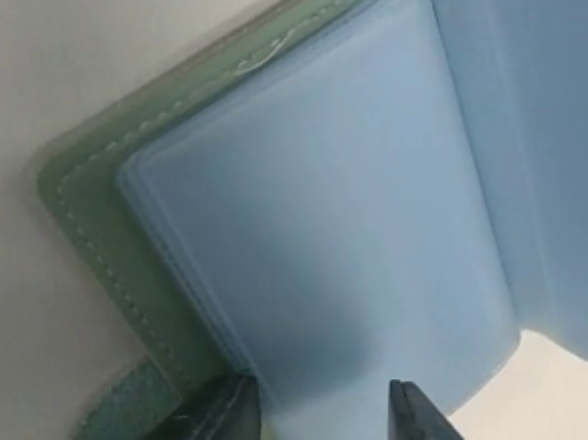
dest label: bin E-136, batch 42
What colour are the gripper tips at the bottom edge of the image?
Black
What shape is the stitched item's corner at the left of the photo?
A rounded corner
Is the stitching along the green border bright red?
No, the stitching is a pale, light colour.
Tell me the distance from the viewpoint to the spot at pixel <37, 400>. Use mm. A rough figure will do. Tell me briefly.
Somewhere near 135 millimetres.
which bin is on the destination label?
Bin E-136
